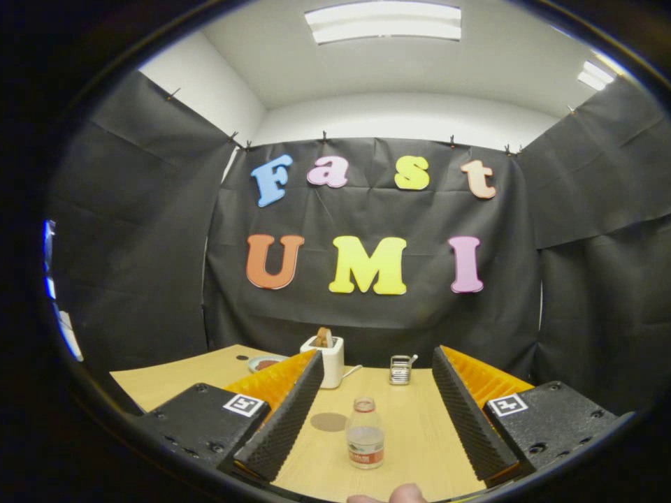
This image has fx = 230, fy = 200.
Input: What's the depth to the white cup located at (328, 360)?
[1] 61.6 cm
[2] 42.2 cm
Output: [1] 61.6 cm
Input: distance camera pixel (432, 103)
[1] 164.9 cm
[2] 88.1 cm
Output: [1] 164.9 cm
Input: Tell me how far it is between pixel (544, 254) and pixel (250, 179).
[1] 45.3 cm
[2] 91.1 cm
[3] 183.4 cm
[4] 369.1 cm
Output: [3] 183.4 cm
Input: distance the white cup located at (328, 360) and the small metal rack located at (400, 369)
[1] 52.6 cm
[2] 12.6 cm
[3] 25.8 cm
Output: [3] 25.8 cm
